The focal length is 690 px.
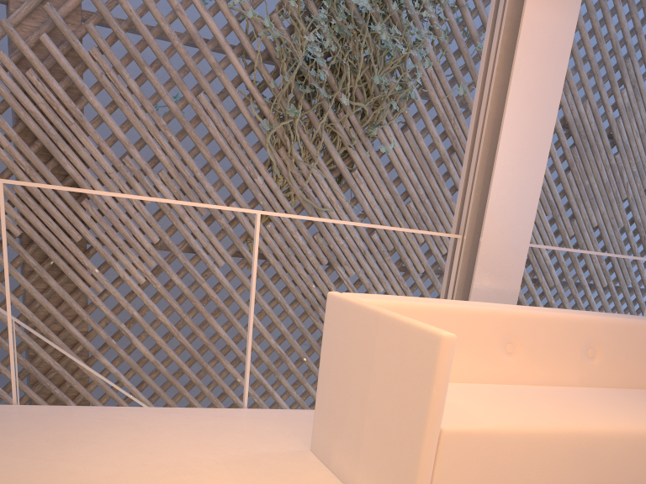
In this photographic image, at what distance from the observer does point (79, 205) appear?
299 cm

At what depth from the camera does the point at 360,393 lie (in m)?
1.30

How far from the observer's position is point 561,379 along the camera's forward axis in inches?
60.6

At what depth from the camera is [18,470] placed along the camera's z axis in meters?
1.21

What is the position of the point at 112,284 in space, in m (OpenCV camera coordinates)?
(-0.90, 0.18, 3.11)

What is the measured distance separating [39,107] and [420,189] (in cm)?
171

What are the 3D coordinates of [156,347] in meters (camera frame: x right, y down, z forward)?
(-0.76, 0.45, 3.20)

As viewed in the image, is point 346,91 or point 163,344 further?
point 346,91

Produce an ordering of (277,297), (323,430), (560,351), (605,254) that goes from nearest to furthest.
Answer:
(323,430), (560,351), (605,254), (277,297)

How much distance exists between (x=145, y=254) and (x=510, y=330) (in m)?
1.96

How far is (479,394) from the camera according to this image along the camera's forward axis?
1.30 m

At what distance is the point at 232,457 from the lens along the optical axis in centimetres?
141

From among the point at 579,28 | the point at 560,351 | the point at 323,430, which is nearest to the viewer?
the point at 323,430

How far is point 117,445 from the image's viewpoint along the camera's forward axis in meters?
1.41

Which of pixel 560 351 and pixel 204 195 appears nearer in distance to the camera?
pixel 560 351

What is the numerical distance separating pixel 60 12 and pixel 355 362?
2186 millimetres

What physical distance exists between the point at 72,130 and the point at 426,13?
4.90 feet

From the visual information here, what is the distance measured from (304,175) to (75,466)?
2.29m

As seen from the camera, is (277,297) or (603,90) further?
(603,90)

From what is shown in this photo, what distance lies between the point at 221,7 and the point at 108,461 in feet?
7.47

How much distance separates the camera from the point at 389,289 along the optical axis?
3654mm

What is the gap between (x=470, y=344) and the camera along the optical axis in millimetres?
1476

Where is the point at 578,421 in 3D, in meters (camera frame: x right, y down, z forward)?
(0.45, 0.30, 1.19)
